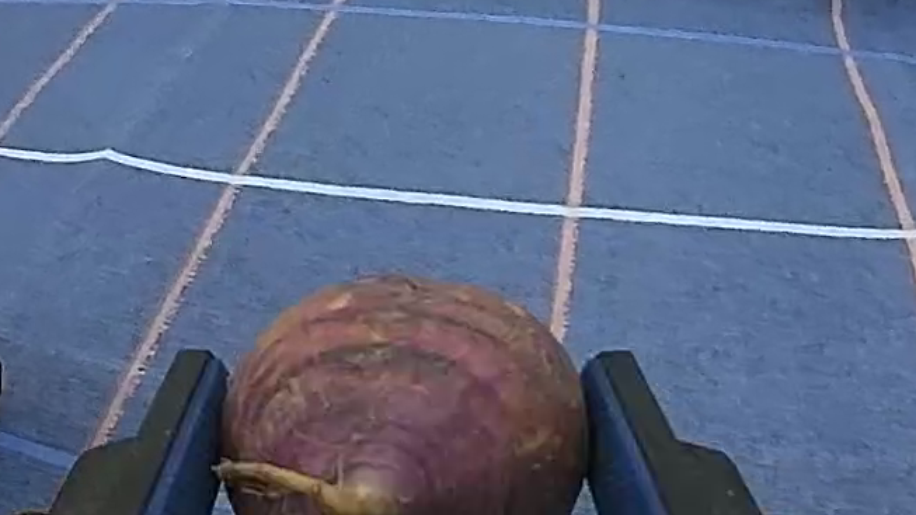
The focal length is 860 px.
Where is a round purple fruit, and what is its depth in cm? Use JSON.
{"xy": [401, 460], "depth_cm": 9.2}
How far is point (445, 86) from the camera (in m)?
0.260
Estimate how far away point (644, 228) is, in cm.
20.7
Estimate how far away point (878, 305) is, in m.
0.177
